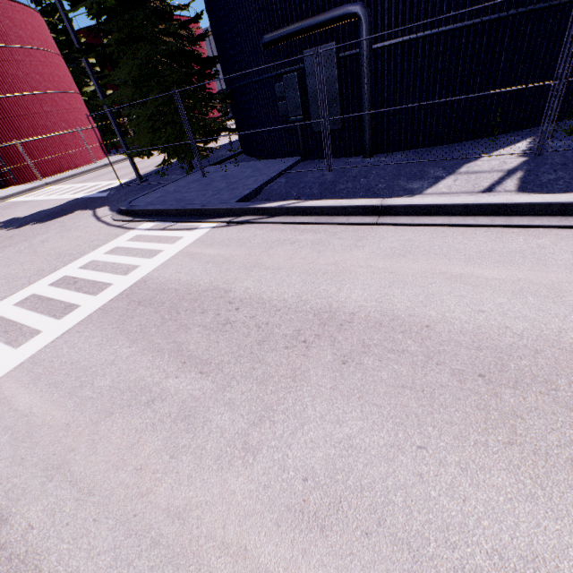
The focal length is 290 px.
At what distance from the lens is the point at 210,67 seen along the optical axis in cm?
1180

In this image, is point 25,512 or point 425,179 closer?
point 25,512

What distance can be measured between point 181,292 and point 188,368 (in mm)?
1880

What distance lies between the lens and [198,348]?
12.3 feet

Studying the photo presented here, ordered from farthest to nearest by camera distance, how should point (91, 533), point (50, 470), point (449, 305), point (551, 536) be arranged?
point (449, 305) > point (50, 470) > point (91, 533) > point (551, 536)

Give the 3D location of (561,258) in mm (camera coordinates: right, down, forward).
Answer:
(3729, -382, 3881)

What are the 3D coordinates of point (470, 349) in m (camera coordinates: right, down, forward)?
(1.91, 0.66, 2.97)

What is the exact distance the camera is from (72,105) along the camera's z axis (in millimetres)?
27375

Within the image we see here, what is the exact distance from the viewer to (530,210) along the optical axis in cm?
482

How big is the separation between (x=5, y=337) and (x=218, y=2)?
13285 millimetres

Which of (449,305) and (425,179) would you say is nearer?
(449,305)

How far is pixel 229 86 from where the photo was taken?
13.4 meters

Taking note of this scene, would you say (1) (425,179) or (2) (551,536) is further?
(1) (425,179)

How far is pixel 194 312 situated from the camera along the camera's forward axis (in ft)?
14.6

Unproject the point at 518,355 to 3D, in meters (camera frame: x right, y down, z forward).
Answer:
(2.28, 0.68, 2.81)

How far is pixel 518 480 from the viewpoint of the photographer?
2.02 metres

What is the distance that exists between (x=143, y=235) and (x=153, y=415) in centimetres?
613

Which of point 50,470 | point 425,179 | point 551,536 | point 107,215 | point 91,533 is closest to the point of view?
point 551,536

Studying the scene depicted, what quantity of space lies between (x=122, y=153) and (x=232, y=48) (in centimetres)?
628

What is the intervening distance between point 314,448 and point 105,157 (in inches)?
1506

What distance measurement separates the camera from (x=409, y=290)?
12.9 ft

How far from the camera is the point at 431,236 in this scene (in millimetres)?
4980

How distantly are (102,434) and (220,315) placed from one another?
76.1 inches
